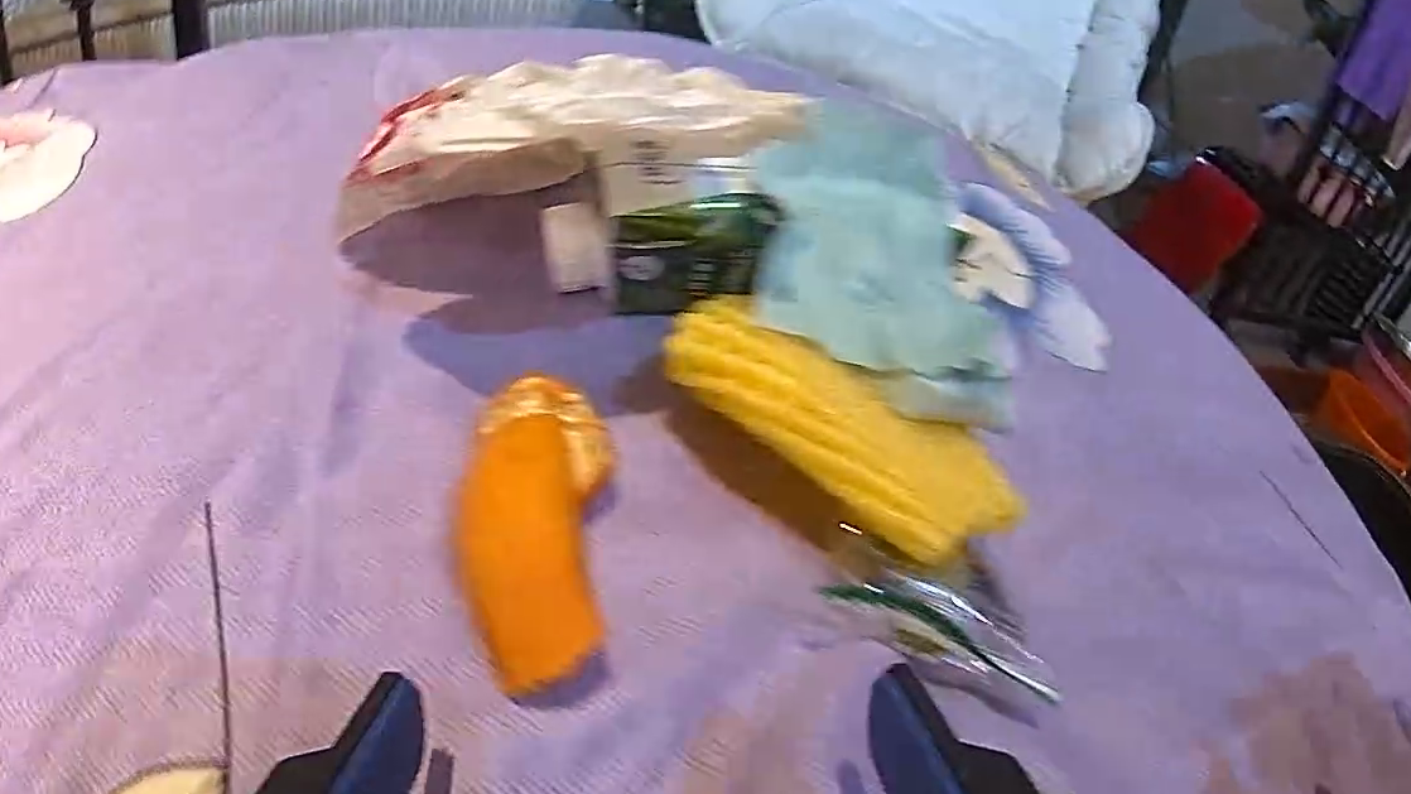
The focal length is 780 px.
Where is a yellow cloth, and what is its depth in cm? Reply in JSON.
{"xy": [834, 437], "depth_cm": 17.4}
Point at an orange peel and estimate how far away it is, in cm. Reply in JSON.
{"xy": [531, 551], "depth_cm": 14.9}
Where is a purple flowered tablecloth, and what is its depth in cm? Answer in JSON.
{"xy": [14, 513], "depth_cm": 14.4}
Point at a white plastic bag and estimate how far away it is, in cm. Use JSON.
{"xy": [544, 134], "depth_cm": 15.0}
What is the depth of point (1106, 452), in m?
0.227
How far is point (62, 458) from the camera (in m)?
0.157
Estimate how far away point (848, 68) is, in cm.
101.3
